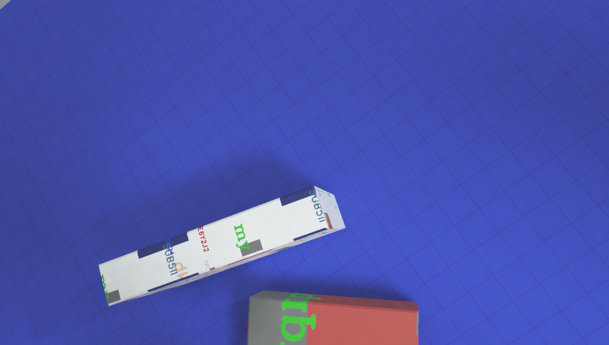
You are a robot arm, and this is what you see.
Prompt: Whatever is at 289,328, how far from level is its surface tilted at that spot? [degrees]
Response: approx. 0°

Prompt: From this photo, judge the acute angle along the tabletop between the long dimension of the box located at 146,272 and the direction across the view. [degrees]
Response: approx. 19°

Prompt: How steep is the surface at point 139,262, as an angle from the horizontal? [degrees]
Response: approx. 0°

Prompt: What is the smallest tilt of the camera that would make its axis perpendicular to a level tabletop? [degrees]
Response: approx. 14°

